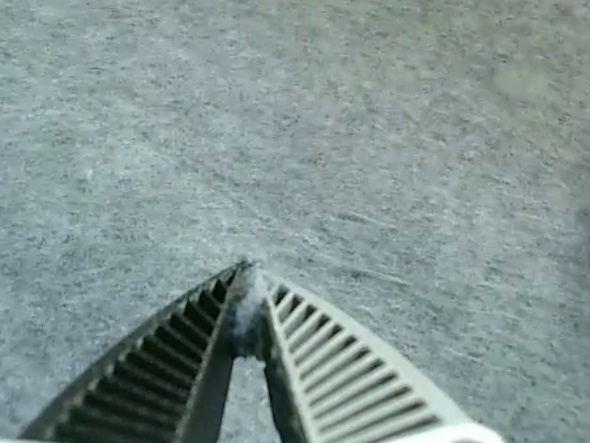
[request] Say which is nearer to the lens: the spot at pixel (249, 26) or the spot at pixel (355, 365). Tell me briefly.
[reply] Closer: the spot at pixel (355, 365)
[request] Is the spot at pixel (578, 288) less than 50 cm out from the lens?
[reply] yes
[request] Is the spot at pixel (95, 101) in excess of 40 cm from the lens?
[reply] no
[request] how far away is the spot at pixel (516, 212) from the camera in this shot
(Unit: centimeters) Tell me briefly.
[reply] Roughly 25.4 cm from the viewpoint.
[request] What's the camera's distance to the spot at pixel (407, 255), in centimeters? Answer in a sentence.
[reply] It's about 23.2 cm away.
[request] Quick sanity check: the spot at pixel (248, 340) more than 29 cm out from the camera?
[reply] no
